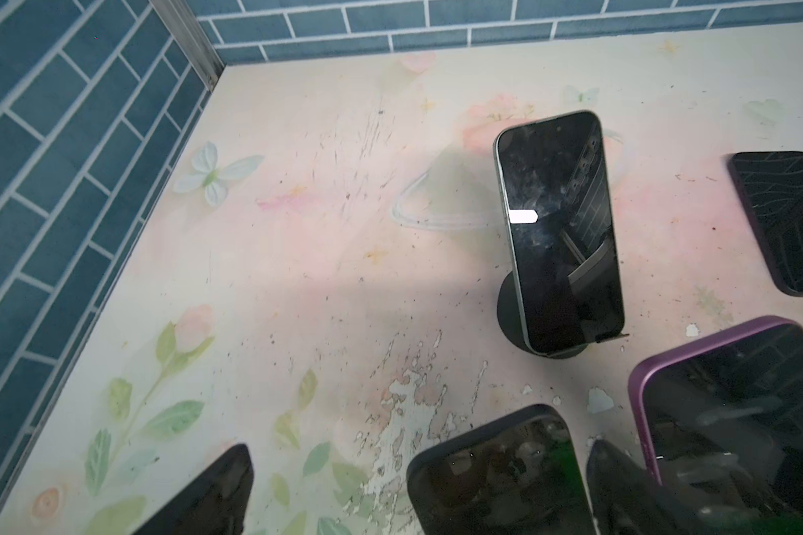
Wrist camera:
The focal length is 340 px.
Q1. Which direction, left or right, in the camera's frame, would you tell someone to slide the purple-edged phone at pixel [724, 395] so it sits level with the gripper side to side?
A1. Left.

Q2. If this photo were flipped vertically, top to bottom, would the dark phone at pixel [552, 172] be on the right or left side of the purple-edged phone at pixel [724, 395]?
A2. Left.

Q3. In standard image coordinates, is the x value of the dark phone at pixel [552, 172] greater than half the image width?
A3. Yes.

